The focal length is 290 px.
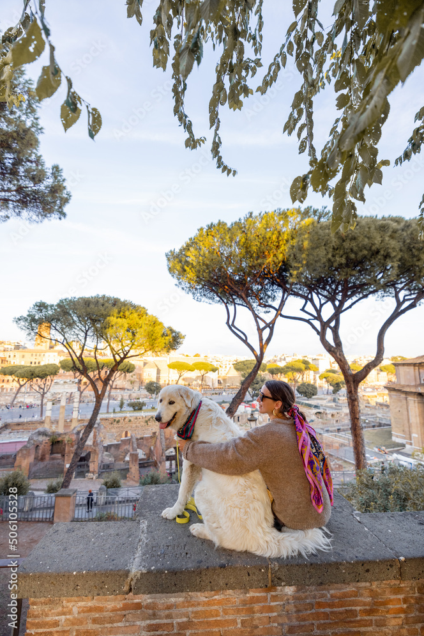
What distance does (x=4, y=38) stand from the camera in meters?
1.31

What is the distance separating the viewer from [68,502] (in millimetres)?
8134

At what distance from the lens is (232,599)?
55.0 inches

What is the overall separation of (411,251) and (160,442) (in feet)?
58.2

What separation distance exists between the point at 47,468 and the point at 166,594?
65.6ft

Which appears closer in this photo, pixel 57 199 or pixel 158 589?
pixel 158 589

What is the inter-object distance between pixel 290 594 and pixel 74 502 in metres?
9.27

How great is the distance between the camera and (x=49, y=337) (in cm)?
1170

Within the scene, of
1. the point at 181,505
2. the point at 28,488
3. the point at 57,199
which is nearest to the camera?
the point at 181,505

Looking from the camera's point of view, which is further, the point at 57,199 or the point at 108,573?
the point at 57,199

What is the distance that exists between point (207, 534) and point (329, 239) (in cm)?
766

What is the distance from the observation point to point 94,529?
5.82ft

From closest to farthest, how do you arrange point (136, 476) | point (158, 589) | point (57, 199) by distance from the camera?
point (158, 589) → point (57, 199) → point (136, 476)

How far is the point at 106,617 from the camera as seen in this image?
4.42 ft

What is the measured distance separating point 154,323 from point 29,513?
7403mm

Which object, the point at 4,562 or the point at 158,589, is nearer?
the point at 158,589

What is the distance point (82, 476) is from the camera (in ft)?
54.8

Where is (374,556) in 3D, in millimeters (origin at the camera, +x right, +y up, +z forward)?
(815, -1193, 1466)

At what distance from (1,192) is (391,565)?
25.9ft

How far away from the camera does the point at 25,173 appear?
6.09m

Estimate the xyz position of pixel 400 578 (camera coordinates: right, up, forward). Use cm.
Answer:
(94, -130, 146)

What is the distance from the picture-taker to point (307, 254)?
7.99m

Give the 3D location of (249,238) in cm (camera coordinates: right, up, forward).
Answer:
(109, 228, 841)
